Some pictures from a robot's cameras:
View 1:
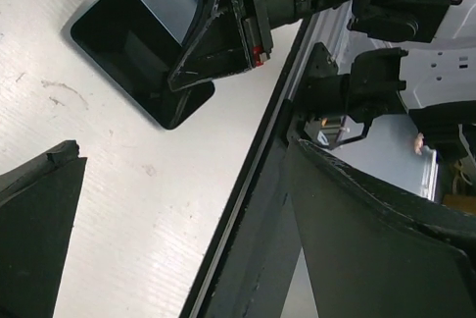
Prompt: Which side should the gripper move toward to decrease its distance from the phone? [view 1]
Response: Left.

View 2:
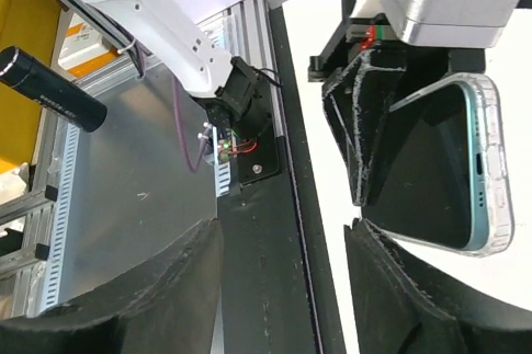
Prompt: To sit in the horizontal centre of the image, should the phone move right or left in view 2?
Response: Left.

